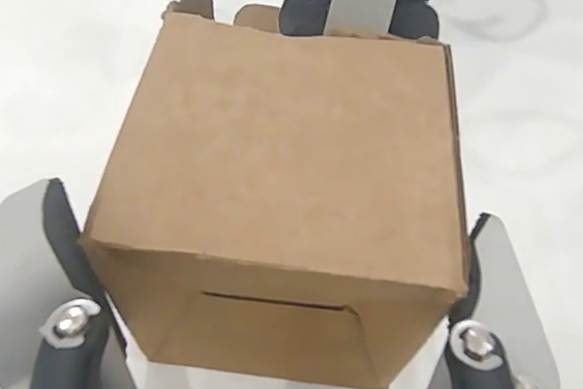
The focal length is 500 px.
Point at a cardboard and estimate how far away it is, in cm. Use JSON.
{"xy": [277, 215], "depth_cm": 9.8}
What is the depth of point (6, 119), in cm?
22.2
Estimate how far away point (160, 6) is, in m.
0.273
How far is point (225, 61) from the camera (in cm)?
12.5
